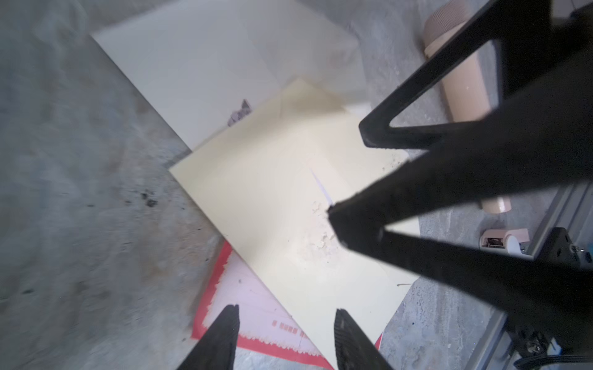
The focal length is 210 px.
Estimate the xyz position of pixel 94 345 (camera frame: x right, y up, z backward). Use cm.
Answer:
(-11.6, -8.4, -12.5)

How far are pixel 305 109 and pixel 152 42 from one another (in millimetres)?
124

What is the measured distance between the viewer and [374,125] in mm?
114

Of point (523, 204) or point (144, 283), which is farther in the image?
point (523, 204)

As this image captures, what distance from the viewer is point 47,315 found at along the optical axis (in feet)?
0.389

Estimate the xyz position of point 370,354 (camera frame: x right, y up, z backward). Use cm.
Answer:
(2.8, -4.8, -6.7)

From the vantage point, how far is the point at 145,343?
5.26 inches

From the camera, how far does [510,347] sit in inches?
10.35

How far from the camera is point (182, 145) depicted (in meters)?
0.152

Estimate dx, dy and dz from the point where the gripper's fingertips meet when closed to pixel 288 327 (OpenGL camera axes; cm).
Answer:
(0.2, -4.7, -7.2)

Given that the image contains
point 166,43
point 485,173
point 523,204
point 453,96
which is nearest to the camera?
point 485,173

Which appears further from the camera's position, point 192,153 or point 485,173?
point 192,153

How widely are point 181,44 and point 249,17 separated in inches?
2.51

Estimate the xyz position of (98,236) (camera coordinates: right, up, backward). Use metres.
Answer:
(-0.118, -0.023, -0.130)

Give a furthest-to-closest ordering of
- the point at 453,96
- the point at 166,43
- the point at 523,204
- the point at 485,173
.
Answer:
the point at 523,204 > the point at 453,96 > the point at 166,43 > the point at 485,173

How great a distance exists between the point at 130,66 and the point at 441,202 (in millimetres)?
194

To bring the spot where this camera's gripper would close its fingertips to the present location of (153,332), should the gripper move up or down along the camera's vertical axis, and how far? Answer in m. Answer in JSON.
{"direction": "down", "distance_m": 0.032}

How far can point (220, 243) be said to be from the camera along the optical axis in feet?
0.509

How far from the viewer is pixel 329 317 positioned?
0.180 metres

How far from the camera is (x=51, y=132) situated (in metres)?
0.127

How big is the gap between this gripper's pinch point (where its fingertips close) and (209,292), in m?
0.075

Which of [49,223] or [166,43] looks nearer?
[49,223]

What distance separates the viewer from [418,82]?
0.097 m

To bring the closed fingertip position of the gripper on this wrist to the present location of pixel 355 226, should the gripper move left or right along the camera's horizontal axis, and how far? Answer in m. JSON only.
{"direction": "right", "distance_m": 0.022}

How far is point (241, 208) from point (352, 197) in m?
0.109

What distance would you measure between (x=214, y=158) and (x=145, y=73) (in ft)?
0.237

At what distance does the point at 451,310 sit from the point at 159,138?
1.096 ft
